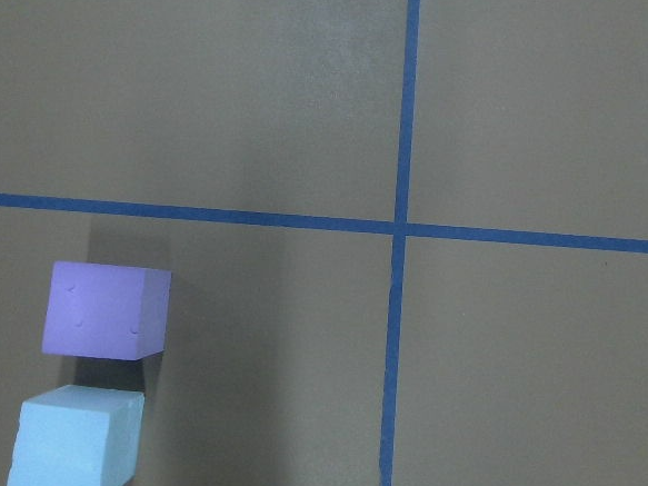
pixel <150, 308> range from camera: 35.7 centimetres
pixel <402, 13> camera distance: 41.8 centimetres
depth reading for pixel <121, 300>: 33.8 centimetres
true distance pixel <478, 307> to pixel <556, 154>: 13.9 centimetres
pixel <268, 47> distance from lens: 41.5 centimetres
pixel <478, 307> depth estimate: 39.7 centimetres
